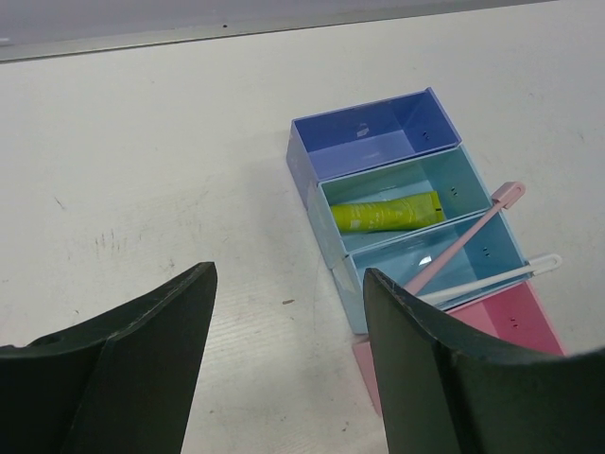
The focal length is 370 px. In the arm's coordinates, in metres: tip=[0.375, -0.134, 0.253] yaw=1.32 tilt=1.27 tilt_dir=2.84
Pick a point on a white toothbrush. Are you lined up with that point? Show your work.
White toothbrush: at (546, 262)
Where the gripper would land if lowered straight down: (258, 337)
Error right in the image: about 0.257 m
Error up in the image: about 0.064 m
Image right, in the arm's axes = (cos(yaw), sin(yaw)) = (cos(1.32), sin(1.32)) = (0.248, 0.969)
Image up, in the arm's axes = (-sin(yaw), cos(yaw)) = (-0.969, 0.248)
Move = error right * image right + error up * image up = 0.257 * (0.248, 0.969) + 0.064 * (-0.969, 0.248) = (0.002, 0.265) m
New position = tip + move = (0.375, -0.134) + (0.002, 0.265) = (0.377, 0.131) m
Distance to move = sqrt(0.002^2 + 0.265^2) = 0.265 m
Lined up (within 0.02 m)? 0.265 >= 0.02, so no
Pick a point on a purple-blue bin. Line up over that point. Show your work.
Purple-blue bin: at (350, 141)
Where the gripper would land if lowered straight down: (258, 337)
Error right in the image: about 0.098 m
Error up in the image: about 0.231 m
Image right, in the arm's axes = (cos(yaw), sin(yaw)) = (cos(1.32), sin(1.32)) = (0.248, 0.969)
Image up, in the arm's axes = (-sin(yaw), cos(yaw)) = (-0.969, 0.248)
Move = error right * image right + error up * image up = 0.098 * (0.248, 0.969) + 0.231 * (-0.969, 0.248) = (-0.200, 0.152) m
New position = tip + move = (0.375, -0.134) + (-0.200, 0.152) = (0.175, 0.018) m
Distance to move = sqrt((-0.200)^2 + 0.152^2) = 0.251 m
Lined up already (within 0.02 m)? 0.251 >= 0.02, so no
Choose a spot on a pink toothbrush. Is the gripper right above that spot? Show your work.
Pink toothbrush: at (511, 191)
Where the gripper would land if lowered straight down: (258, 337)
Error right in the image: about 0.231 m
Error up in the image: about 0.131 m
Image right, in the arm's axes = (cos(yaw), sin(yaw)) = (cos(1.32), sin(1.32)) = (0.248, 0.969)
Image up, in the arm's axes = (-sin(yaw), cos(yaw)) = (-0.969, 0.248)
Move = error right * image right + error up * image up = 0.231 * (0.248, 0.969) + 0.131 * (-0.969, 0.248) = (-0.070, 0.256) m
New position = tip + move = (0.375, -0.134) + (-0.070, 0.256) = (0.305, 0.122) m
Distance to move = sqrt((-0.070)^2 + 0.256^2) = 0.265 m
Lined up (within 0.02 m)? 0.265 >= 0.02, so no
